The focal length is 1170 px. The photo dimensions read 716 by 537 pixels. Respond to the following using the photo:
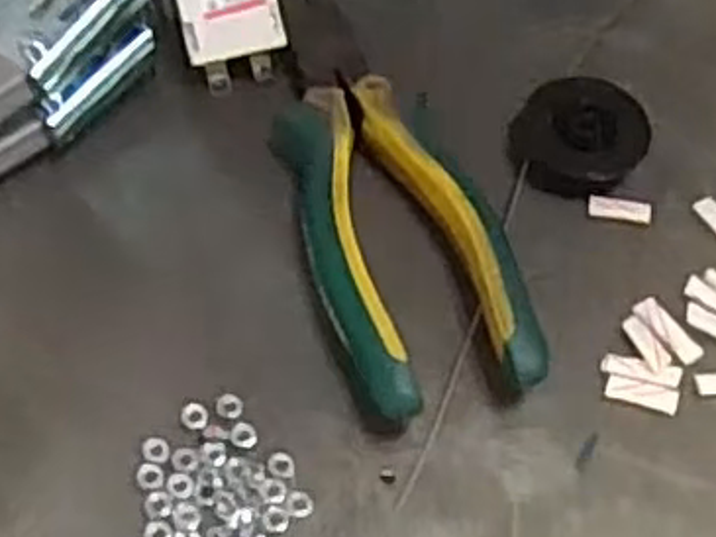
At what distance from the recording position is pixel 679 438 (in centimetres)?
31.6

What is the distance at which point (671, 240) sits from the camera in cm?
35.0

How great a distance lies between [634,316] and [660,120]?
0.260 feet

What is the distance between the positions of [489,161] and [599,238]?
44 millimetres

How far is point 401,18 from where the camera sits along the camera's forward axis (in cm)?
40.0

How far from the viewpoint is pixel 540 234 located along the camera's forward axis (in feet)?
1.146

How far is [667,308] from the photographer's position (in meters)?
0.335

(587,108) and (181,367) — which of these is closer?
(181,367)

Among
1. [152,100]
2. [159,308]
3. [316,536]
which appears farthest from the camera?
[152,100]

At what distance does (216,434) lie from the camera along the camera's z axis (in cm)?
30.9

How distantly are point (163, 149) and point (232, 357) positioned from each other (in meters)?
0.077

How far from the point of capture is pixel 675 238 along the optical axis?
0.351m

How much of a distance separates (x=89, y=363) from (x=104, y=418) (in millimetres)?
18

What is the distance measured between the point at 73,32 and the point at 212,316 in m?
0.088

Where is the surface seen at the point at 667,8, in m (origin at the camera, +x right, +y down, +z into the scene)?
(0.108, -0.091, 0.404)

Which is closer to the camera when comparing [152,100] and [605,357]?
[605,357]

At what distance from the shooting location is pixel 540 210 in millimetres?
353

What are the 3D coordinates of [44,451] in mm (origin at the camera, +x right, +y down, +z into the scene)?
(-80, 46, 303)

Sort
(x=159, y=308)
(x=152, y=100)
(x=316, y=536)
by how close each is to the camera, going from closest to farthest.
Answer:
(x=316, y=536) < (x=159, y=308) < (x=152, y=100)

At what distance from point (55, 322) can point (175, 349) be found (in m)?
0.034

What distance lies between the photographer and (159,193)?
0.356 meters

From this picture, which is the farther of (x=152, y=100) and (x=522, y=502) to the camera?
(x=152, y=100)

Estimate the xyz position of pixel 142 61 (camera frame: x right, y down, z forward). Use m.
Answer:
(-0.066, -0.063, 0.356)
